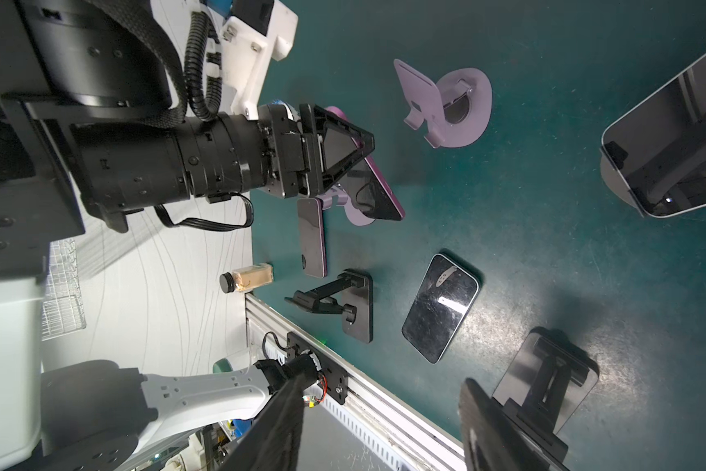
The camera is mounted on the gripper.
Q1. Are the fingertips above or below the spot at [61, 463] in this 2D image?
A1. Above.

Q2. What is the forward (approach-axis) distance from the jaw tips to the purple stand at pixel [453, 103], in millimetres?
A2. Roughly 307 mm.

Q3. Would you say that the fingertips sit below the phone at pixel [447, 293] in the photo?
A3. Yes.

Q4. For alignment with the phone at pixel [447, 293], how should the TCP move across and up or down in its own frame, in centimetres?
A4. Right 9.3 cm / down 13.8 cm.

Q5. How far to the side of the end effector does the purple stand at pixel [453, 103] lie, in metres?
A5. Right 0.090 m.

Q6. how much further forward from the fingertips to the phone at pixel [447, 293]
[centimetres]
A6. Roughly 24.1 cm.

